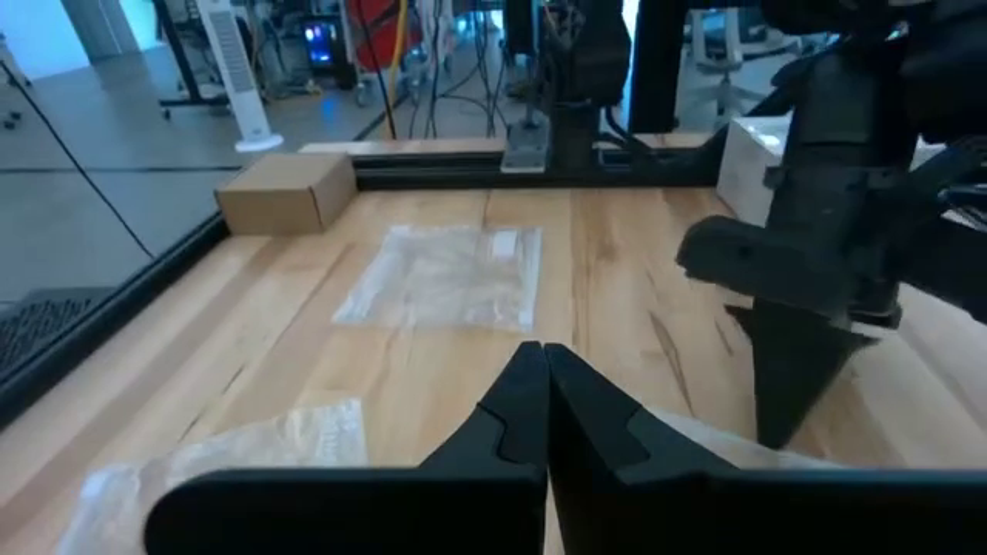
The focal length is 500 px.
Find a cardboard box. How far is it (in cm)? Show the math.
Pixel: (286, 198)
Edge pixels: (216, 193), (355, 193)
Apparent size = 355 - 216 = 139 px
Physical size ≈ 14.1 cm
Distance from the camera = focal length · physical size / apparent size = 500 · 14.1 / 139 = 50.7 cm
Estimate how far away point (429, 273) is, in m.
0.437
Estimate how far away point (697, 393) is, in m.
0.305
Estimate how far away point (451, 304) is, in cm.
39.8
